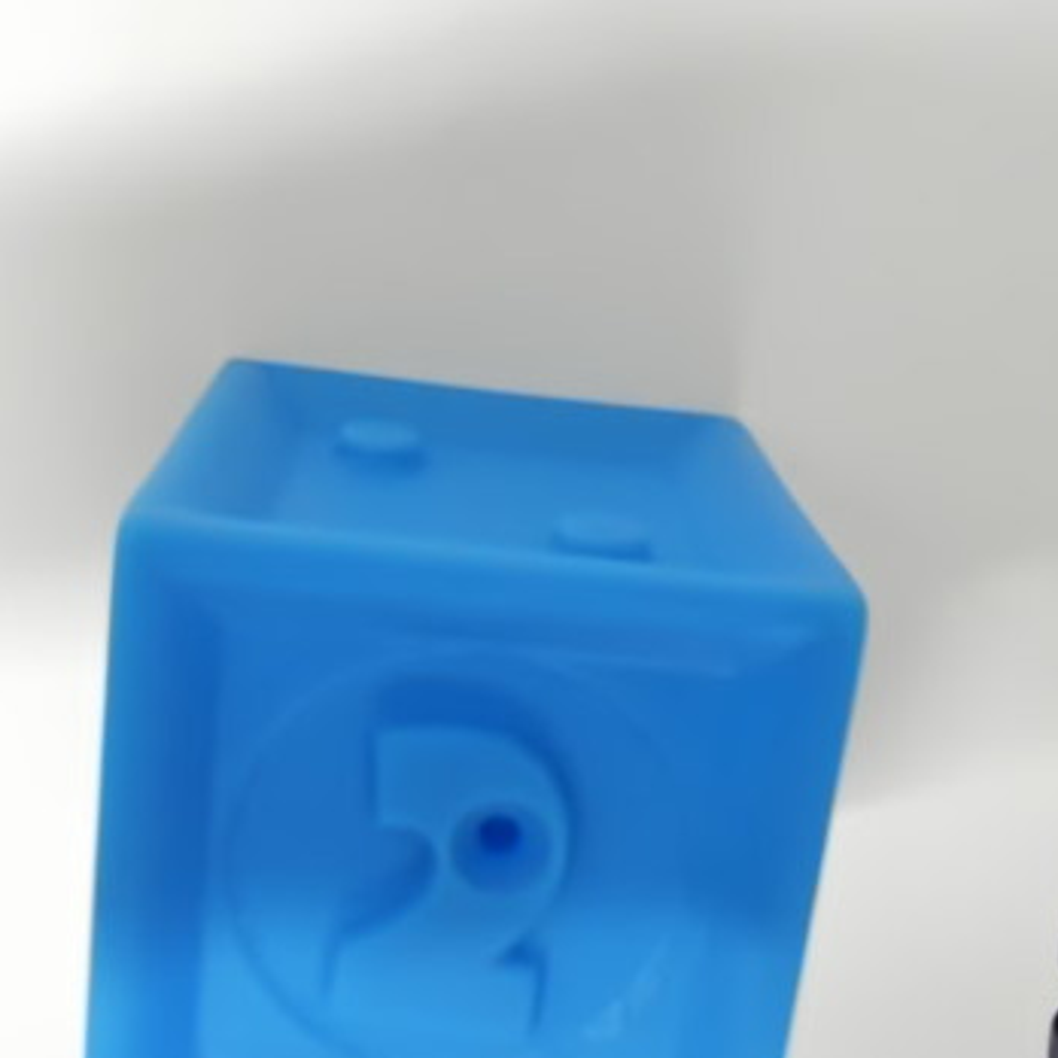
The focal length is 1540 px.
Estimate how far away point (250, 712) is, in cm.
11.3
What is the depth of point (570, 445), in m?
0.145
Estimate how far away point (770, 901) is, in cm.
11.6
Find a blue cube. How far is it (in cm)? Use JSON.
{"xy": [487, 670], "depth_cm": 11.2}
